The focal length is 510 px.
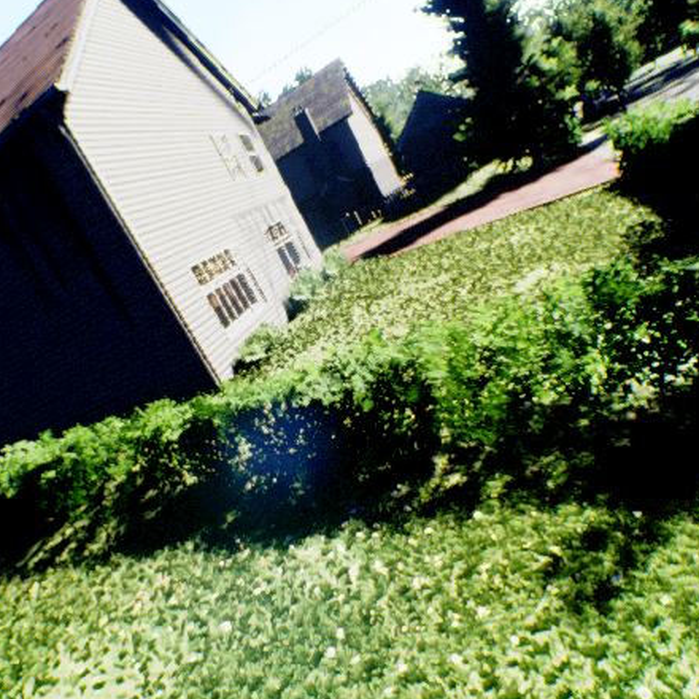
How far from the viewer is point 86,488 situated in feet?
27.2

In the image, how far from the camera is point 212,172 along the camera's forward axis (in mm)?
14479

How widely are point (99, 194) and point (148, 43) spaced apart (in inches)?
267

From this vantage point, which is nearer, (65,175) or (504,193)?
(65,175)

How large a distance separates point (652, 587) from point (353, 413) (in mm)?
3253

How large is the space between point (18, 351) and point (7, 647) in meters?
8.61

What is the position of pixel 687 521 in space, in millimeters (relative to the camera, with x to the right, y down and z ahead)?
(2633, 1361, 4394)

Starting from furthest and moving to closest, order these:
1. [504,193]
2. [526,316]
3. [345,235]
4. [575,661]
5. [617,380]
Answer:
[345,235] > [504,193] > [526,316] > [617,380] > [575,661]

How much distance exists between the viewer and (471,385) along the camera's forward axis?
19.3 feet

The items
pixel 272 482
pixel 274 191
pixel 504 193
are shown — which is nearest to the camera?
pixel 272 482

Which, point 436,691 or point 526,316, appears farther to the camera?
point 526,316

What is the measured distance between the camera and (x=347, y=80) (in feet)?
130

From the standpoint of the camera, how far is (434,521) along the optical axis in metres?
5.22

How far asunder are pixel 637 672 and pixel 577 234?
11.7 meters

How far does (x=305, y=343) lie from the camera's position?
11.8 metres

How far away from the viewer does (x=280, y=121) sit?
38.3 meters

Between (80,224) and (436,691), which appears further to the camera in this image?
(80,224)

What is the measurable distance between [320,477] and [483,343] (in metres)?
2.60

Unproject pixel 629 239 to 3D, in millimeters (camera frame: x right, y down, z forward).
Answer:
(5789, -2329, 11454)

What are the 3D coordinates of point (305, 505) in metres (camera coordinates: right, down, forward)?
(-0.58, 1.97, 6.40)

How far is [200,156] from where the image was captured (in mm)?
14217

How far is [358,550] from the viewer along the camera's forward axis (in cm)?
527

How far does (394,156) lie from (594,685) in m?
61.3
